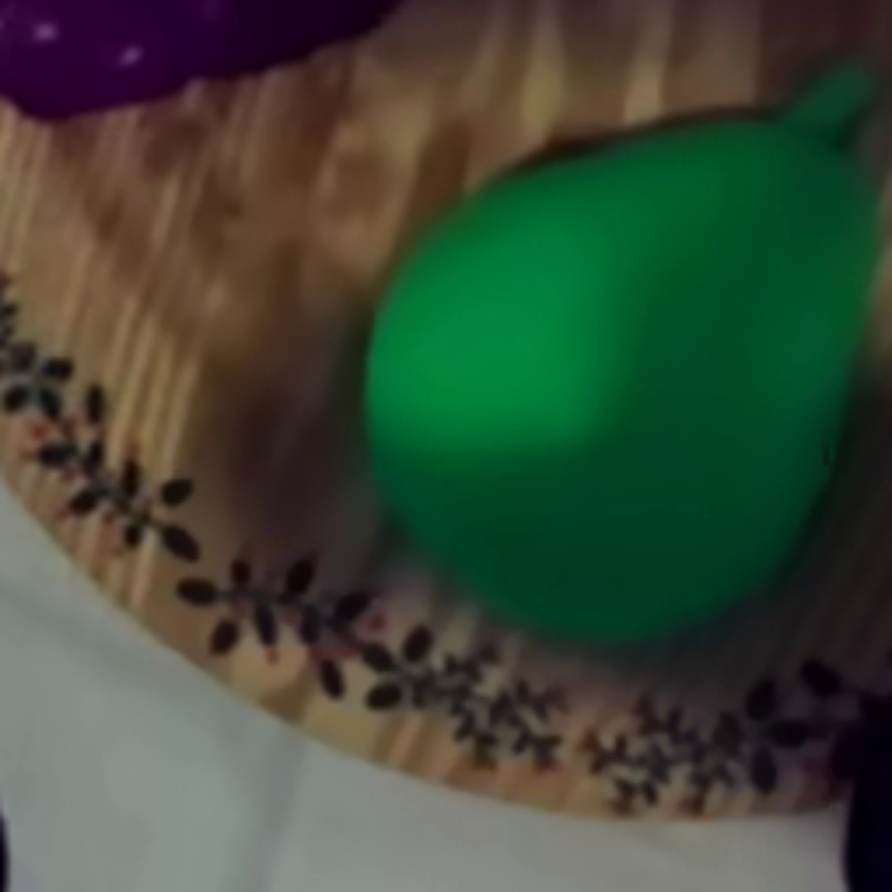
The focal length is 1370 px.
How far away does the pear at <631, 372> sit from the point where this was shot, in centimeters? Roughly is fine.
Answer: 16
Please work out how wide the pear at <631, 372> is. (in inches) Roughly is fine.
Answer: 3
